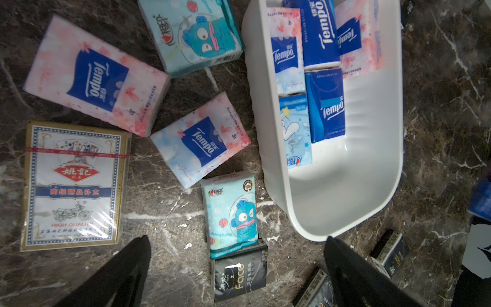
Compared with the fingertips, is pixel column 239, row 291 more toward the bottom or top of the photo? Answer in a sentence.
Pixel column 239, row 291 is closer to the bottom edge than the fingertips.
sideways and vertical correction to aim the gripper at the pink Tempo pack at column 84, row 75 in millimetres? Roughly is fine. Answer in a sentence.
Slide 106 mm left and 77 mm up.
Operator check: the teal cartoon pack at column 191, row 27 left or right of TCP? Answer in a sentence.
The answer is left.
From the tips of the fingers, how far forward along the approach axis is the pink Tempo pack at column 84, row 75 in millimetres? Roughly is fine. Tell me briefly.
About 63 mm, forward only.
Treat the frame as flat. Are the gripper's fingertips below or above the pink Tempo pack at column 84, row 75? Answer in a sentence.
The gripper's fingertips appear below the pink Tempo pack at column 84, row 75 in the frame.
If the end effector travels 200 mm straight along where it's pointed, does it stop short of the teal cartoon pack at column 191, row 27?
no
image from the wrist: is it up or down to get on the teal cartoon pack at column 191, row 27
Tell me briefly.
In the picture, up.
